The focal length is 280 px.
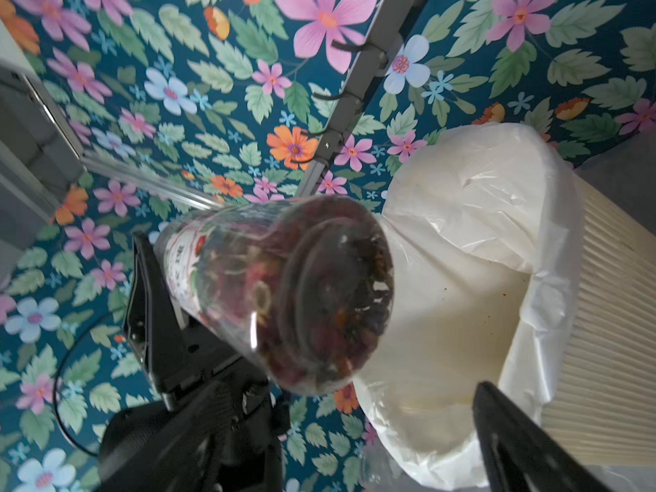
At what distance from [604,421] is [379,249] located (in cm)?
21.8

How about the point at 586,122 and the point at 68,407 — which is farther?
the point at 68,407

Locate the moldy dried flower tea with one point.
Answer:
(321, 306)

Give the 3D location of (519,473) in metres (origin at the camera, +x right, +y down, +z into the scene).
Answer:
(0.051, 0.056, 0.071)

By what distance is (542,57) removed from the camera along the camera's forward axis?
33.7 centimetres

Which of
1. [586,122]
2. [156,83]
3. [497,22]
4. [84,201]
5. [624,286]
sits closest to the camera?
[624,286]

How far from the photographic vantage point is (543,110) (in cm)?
39.1

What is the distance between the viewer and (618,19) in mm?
286

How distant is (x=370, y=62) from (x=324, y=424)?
81.3 centimetres

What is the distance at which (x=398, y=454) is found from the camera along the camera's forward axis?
0.200m

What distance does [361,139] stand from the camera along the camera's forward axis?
527 millimetres

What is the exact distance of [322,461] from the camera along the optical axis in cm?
74.9

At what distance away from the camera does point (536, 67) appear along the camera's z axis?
1.145ft

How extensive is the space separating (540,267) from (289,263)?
139 mm

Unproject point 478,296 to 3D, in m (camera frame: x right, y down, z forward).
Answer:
(0.206, 0.064, 0.365)

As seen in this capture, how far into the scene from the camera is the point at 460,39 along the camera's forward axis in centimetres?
34.6

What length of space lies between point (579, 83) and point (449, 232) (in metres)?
0.266

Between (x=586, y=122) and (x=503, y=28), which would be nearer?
(x=503, y=28)
